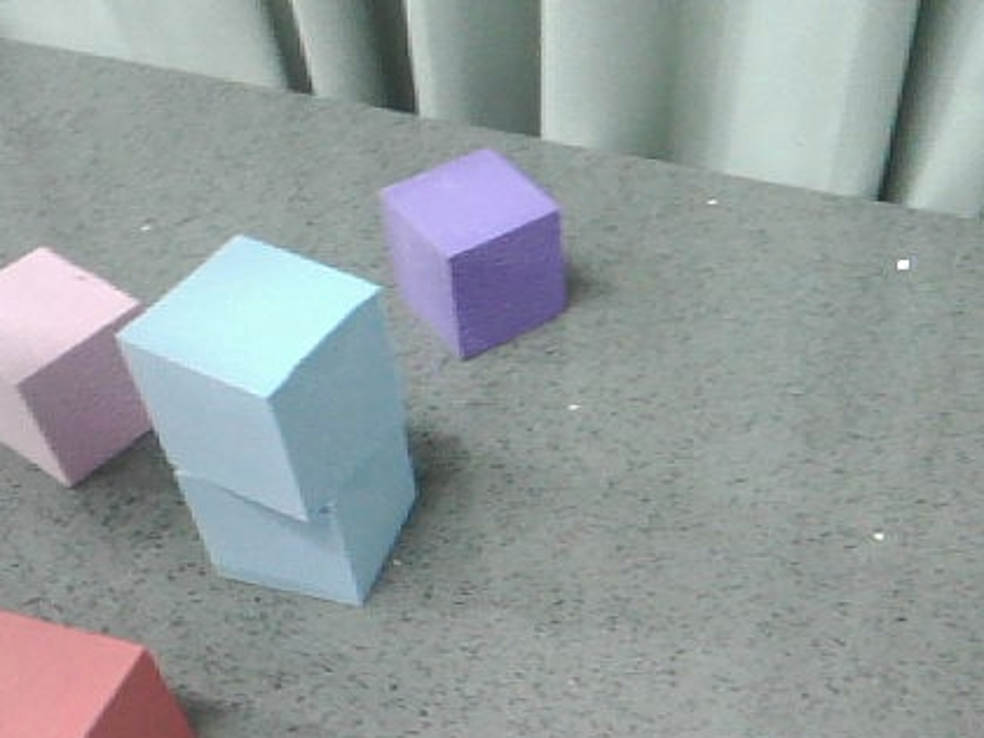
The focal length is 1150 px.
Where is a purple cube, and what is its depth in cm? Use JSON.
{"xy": [472, 228], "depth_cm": 50.6}
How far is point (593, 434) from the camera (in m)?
0.513
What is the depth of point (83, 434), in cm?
47.4
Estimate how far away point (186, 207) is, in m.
0.605
